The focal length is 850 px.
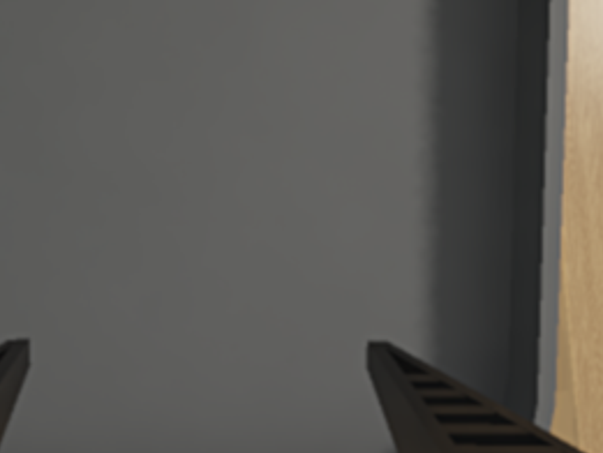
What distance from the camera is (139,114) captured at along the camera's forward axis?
0.998ft

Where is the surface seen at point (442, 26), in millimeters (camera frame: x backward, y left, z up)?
(-312, -51, 73)

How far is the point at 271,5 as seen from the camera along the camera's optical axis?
30.1 cm

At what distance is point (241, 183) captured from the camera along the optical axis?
316 mm

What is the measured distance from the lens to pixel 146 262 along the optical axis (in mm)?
319

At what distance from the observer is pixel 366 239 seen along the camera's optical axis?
0.329m

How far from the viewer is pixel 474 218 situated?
33.3 cm

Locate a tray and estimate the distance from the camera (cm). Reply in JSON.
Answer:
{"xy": [190, 149], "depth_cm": 31.0}

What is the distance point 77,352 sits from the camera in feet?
1.065

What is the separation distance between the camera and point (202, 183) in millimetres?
314
